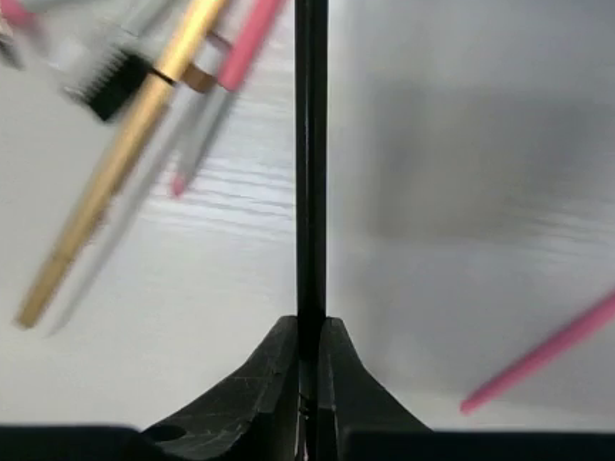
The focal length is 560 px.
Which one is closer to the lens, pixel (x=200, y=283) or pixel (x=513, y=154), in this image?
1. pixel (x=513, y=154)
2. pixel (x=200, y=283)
1
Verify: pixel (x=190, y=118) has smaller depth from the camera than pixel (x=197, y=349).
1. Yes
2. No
1
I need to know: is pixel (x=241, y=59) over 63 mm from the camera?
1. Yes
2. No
1
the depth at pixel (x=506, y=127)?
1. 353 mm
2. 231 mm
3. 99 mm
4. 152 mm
4
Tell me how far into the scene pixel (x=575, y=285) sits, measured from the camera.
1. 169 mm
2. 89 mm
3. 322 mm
1
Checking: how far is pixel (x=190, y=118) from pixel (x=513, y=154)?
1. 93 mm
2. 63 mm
1
